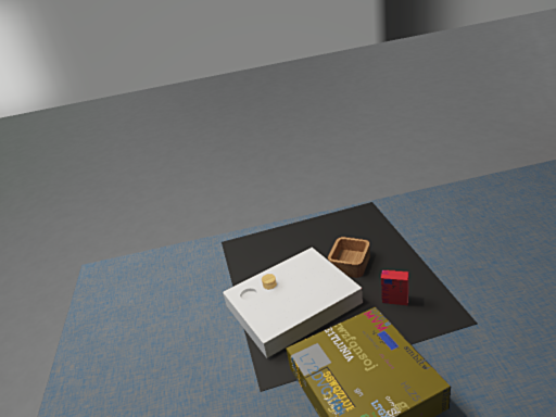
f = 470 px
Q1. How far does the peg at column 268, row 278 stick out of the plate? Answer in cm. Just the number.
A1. 1.4

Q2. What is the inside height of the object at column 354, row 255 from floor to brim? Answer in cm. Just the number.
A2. 2.5

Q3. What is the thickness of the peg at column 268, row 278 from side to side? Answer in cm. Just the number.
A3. 2.3

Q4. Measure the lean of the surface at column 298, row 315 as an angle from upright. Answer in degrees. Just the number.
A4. 89

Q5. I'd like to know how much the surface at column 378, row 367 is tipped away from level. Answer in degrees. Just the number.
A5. 0

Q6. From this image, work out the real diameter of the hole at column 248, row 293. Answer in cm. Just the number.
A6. 2.8

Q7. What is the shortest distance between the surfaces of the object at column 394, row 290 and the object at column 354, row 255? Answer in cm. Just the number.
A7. 5.8

